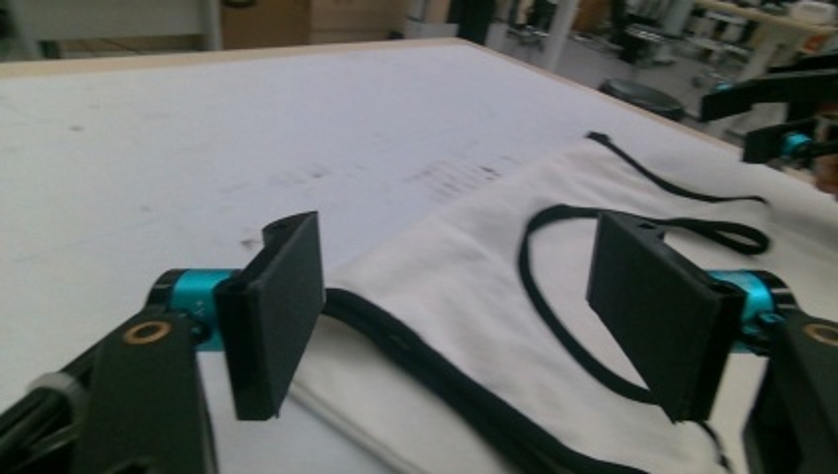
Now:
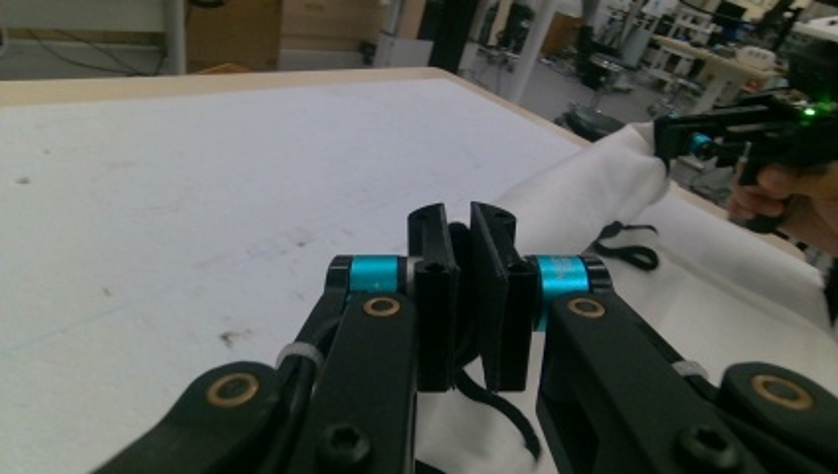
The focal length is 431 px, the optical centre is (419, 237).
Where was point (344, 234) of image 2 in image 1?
[358, 168]
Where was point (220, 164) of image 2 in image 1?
[245, 115]
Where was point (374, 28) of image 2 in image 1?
[401, 17]
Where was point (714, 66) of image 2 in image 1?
[766, 26]
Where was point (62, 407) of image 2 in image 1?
[109, 287]
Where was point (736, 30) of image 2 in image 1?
out of view
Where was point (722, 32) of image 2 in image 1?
out of view
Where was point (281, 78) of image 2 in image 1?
[303, 47]
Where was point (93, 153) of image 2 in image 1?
[133, 107]
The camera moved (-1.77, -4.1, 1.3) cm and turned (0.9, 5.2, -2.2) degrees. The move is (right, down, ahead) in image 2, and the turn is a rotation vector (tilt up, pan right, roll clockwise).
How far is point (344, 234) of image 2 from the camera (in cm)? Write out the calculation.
Same point in image 1: (358, 168)
Lens distortion: small
Without the rotation = (358, 168) rotated by (-0.9, -5.2, 2.2) degrees = (320, 171)
Disparity in y = 171 - 234 = -63 px
Pixels from centre = 171 - 237 = -66 px
Depth = (focal length * move down - pixels from centre * move ahead) / disparity = (431 * (-4.1) - (-66) * 1.3) / (-63) = (-1767.1 - (-85.8)) / (-63) = -1681.3 / (-63) = 26.7 cm
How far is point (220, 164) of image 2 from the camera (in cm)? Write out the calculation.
Same point in image 1: (245, 115)
Lens distortion: small
Without the rotation = (245, 115) rotated by (-0.9, -5.2, 2.2) degrees = (204, 110)
Disparity in y = 110 - 164 = -54 px
Pixels from centre = 110 - 237 = -127 px
Depth = (focal length * move down - pixels from centre * move ahead) / disparity = (431 * (-4.1) - (-127) * 1.3) / (-54) = (-1767.1 - (-165.1)) / (-54) = -1602 / (-54) = 29.7 cm
